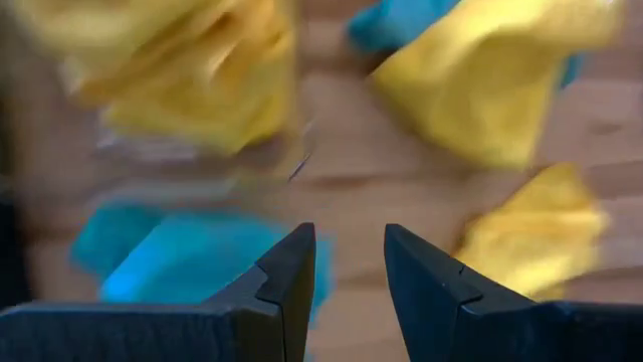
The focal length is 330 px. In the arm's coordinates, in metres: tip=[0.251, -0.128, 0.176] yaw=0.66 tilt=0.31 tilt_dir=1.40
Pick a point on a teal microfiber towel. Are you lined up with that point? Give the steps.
Teal microfiber towel: pixel (387, 25)
Going straight down, the gripper lands at: (287, 175)
Offset right in the image ~ 0.077 m
Offset up in the image ~ 0.122 m
Image right, in the arm's axes = (cos(yaw), sin(yaw)) = (cos(0.66), sin(0.66)) = (0.790, 0.613)
Image up, in the arm's axes = (-sin(yaw), cos(yaw)) = (-0.613, 0.790)
Move = offset right * image right + offset up * image up = 0.077 * (0.790, 0.613) + 0.122 * (-0.613, 0.790) = (-0.014, 0.144) m
New position = tip + move = (0.251, -0.128) + (-0.014, 0.144) = (0.237, 0.016) m
Length of the move = sqrt((-0.014)**2 + 0.144**2) = 0.145 m
Lined up (within 0.02 m)? 0.145 >= 0.02, so no
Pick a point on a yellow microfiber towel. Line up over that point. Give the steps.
Yellow microfiber towel: pixel (529, 247)
Going straight down, the gripper lands at: (287, 175)
Offset right in the image ~ 0.240 m
Offset up in the image ~ -0.077 m
Image right, in the arm's axes = (cos(yaw), sin(yaw)) = (cos(0.66), sin(0.66)) = (0.790, 0.613)
Image up, in the arm's axes = (-sin(yaw), cos(yaw)) = (-0.613, 0.790)
Move = offset right * image right + offset up * image up = 0.240 * (0.790, 0.613) + (-0.077) * (-0.613, 0.790) = (0.237, 0.086) m
New position = tip + move = (0.251, -0.128) + (0.237, 0.086) = (0.488, -0.042) m
Length of the move = sqrt(0.237**2 + 0.086**2) = 0.252 m
Lined up already (within 0.02 m)? 0.252 >= 0.02, so no
